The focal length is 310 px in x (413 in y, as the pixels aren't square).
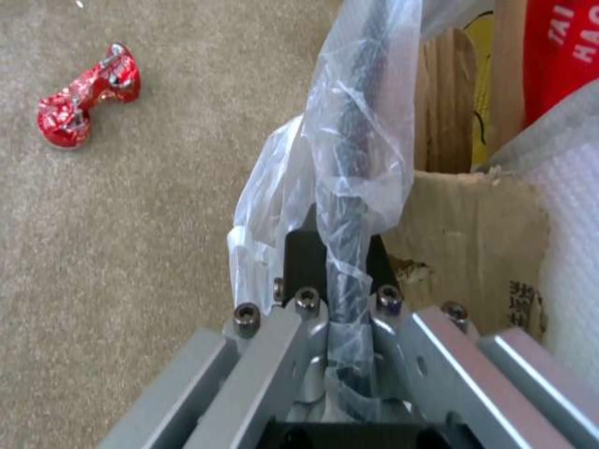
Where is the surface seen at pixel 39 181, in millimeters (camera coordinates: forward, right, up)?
(359, -311, 39)

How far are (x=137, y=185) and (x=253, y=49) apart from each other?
236mm

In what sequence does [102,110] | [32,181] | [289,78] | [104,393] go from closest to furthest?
1. [104,393]
2. [32,181]
3. [102,110]
4. [289,78]

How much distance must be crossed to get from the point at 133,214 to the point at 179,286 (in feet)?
0.295

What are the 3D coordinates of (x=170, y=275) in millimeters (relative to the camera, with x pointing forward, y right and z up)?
(354, -151, -44)

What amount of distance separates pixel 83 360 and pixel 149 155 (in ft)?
0.634

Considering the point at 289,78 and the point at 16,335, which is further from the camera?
the point at 289,78

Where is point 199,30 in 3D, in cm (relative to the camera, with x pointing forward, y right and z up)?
(47.0, -15.5, 22.6)

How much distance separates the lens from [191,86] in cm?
43.6

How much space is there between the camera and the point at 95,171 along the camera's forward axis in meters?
0.375

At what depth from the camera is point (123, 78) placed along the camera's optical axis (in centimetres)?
37.5

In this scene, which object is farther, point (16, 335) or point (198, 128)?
point (198, 128)

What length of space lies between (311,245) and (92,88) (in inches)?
14.71

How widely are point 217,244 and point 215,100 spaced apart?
0.542ft

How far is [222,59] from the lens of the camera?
461mm

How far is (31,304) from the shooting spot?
1.053 feet

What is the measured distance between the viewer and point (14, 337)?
31.0cm

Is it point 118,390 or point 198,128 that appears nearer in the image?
point 118,390

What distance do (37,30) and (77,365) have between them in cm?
35.7

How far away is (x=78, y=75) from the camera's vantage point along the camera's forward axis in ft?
1.342

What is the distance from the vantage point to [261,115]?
44.2 cm

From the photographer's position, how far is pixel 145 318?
336mm

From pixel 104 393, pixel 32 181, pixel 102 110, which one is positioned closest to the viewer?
pixel 104 393
